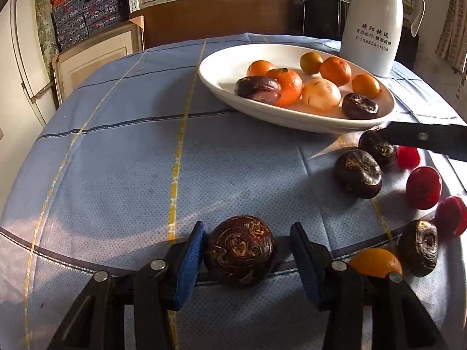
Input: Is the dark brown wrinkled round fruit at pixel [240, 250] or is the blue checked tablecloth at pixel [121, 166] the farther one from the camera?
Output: The farther one is the blue checked tablecloth.
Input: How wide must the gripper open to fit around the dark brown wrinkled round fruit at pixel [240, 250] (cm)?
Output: 3.7 cm or so.
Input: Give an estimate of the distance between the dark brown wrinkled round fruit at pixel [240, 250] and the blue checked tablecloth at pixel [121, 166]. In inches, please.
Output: Approximately 5.6 in.
